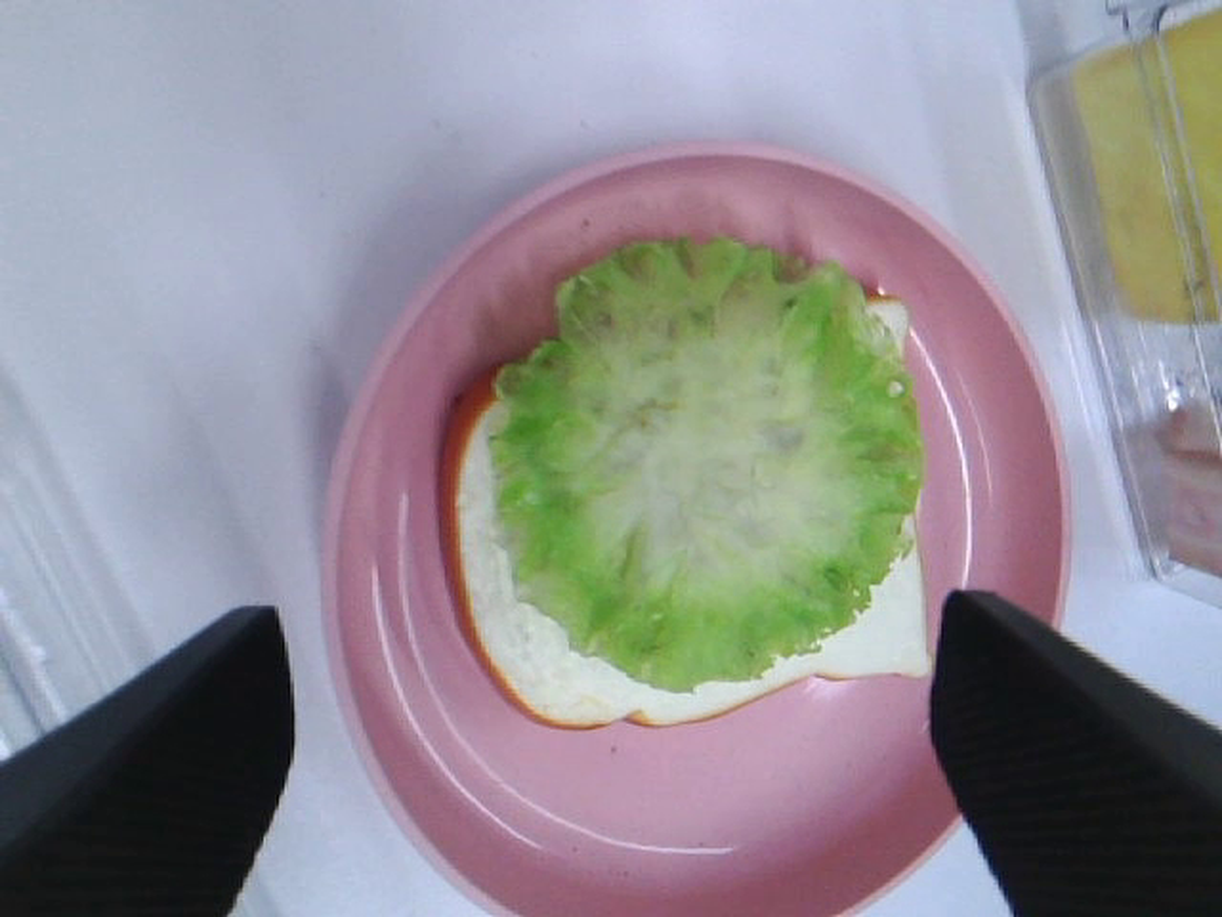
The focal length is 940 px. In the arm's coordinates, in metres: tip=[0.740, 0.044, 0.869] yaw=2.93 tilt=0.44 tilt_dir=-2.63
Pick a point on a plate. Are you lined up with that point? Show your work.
Plate: at (791, 803)
Where the gripper would land: (442, 511)
Gap right in the picture ≈ 0.105 m
Gap up in the picture ≈ -0.094 m
Picture right, in the arm's axes = (cos(yaw), sin(yaw)) = (cos(2.93), sin(2.93)) = (-0.978, 0.210)
Picture up, in the arm's axes = (-sin(yaw), cos(yaw)) = (-0.210, -0.978)
Move = gap right × picture right + gap up × picture up = 0.105 × (-0.978, 0.210) + (-0.094) × (-0.210, -0.978) = (-0.083, 0.114) m
New position = tip + move = (0.740, 0.044) + (-0.083, 0.114) = (0.657, 0.158) m
Distance to move = √((-0.083)² + 0.114²) = 0.141 m
Lined up (within 0.02 m)? 0.141 ≥ 0.02, so no
